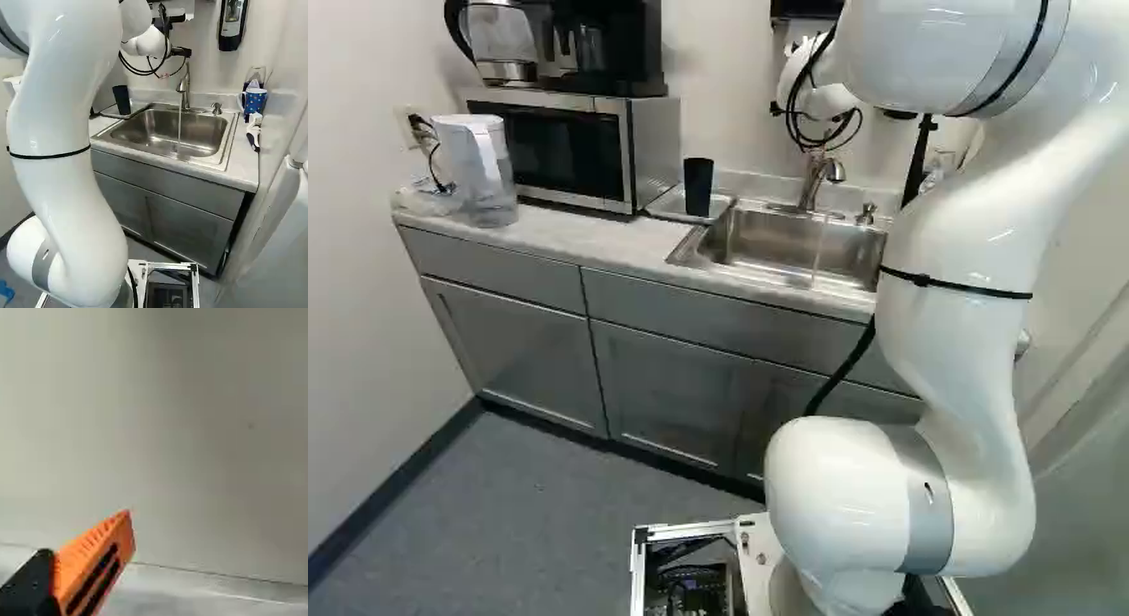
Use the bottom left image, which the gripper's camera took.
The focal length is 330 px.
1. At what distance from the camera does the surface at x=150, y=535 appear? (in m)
Close to 0.403m.
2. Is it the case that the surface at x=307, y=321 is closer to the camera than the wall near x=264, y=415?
yes
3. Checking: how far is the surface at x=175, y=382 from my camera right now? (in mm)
Looks like 277mm.
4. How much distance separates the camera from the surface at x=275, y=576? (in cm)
About 36.4cm.
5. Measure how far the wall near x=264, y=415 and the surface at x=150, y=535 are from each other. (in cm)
20.8cm or so.
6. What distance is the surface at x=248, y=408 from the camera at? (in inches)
Close to 10.3in.
